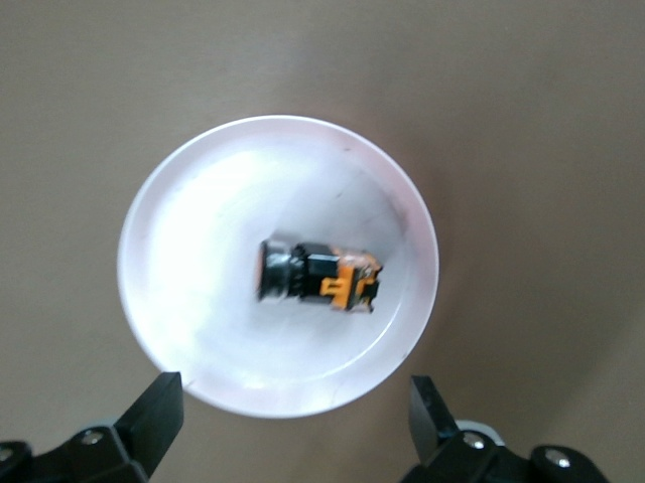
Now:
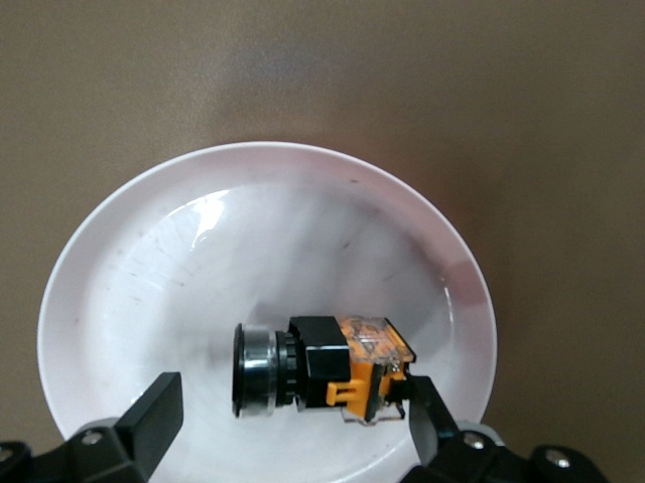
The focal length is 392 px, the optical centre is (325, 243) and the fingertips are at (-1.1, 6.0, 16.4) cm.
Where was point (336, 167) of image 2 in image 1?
[336, 138]
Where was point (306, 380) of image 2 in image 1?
[308, 277]
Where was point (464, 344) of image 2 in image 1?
[417, 273]
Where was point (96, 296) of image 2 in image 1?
[158, 220]
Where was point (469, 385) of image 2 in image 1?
[419, 302]
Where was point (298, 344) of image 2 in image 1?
[303, 256]
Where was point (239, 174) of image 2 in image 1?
[268, 138]
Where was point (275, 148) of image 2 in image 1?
[296, 121]
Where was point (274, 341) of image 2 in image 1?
[288, 252]
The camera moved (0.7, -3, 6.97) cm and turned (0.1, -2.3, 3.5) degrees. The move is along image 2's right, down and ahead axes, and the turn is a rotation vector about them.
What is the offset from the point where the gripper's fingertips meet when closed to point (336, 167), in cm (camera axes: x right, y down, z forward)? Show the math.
In image 1: (336, 138)
Lens distortion: small
With the camera's turn undone = (336, 138) rotated by (-0.1, 2.3, -3.5) degrees = (345, 138)
Parallax in y = 138 - 167 = -29 px
Pixels from centre = 138 - 243 = -105 px
Depth = (focal length * move down - pixels from centre * move ahead) / parallax = (392 * (-3) - (-105) * 6.97) / (-29) = (-1176 - (-731.85)) / (-29) = -444.15 / (-29) = 15.3 cm
Right of the camera = (x - centre x) * depth / focal length = (336 - 325) * 15.3 / 392 = 0.4 cm
Down from the camera = (y - centre y) * depth / focal length = (167 - 243) * 15.3 / 392 = -3.0 cm
Offset = (right, down, depth) - fingertips = (0.4, -3.0, 15.3) - (-1.1, 6.0, 16.4) = (1.5, -9.0, -1.1) cm
If I closed now, would that point be between the fingertips? no
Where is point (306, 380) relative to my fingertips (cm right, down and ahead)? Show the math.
In image 1: (308, 277)
Lens distortion: small
With the camera's turn undone = (308, 277) rotated by (-0.1, 2.3, -3.5) degrees = (326, 278)
Parallax in y = 278 - 380 = -102 px
Pixels from centre = 278 - 243 = 35 px
Depth = (focal length * move down - pixels from centre * move ahead) / parallax = (392 * (-3) - 35 * 6.97) / (-102) = (-1176 - 243.95) / (-102) = -1419.95 / (-102) = 13.9 cm
Right of the camera = (x - centre x) * depth / focal length = (306 - 325) * 13.9 / 392 = -0.7 cm
Down from the camera = (y - centre y) * depth / focal length = (380 - 243) * 13.9 / 392 = 4.9 cm
Offset = (right, down, depth) - fingertips = (-0.7, 4.9, 13.9) - (-1.1, 6.0, 16.4) = (0.4, -1.1, -2.5) cm
If I closed now, would that point be between the fingertips? maybe
